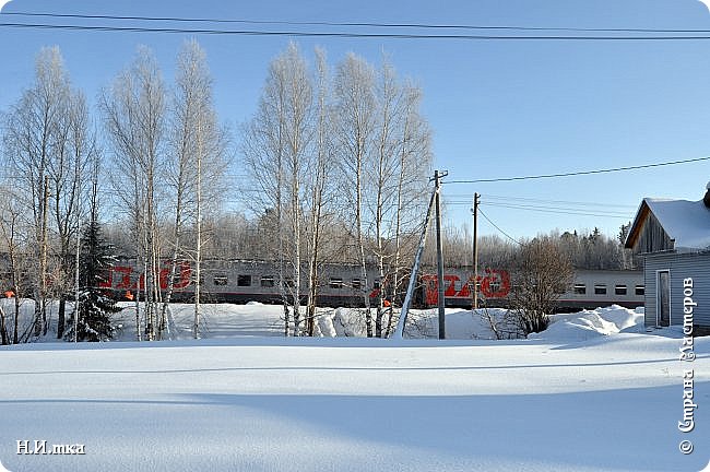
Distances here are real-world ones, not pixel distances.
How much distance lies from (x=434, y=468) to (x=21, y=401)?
377 centimetres

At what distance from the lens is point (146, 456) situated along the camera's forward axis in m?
3.66

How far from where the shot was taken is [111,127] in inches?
829

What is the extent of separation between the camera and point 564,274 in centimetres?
2231

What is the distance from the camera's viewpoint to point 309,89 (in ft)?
70.8

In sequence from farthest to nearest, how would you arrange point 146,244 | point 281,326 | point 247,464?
point 281,326 → point 146,244 → point 247,464

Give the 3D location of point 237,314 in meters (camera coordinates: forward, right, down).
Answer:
(25.73, -5.12, 3.41)

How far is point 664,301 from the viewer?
16578 mm

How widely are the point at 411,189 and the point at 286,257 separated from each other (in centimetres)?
523

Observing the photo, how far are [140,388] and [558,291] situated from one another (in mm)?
19185

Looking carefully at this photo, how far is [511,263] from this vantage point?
94.1ft

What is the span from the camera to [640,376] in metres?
6.99

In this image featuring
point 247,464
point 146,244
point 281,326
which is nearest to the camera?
point 247,464

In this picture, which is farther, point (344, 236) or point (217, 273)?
point (217, 273)

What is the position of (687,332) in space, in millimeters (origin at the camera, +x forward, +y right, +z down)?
(8758, 4939, 1435)

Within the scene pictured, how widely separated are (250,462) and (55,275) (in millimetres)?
21216

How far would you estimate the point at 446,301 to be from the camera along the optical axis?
31.9 m

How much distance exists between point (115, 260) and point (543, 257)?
59.0ft

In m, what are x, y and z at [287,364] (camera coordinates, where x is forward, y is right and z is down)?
(8.17, -0.93, 1.78)

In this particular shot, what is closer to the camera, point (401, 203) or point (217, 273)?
point (401, 203)

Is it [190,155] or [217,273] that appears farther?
[217,273]

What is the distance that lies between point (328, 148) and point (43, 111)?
1117 centimetres

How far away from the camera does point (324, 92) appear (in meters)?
21.7
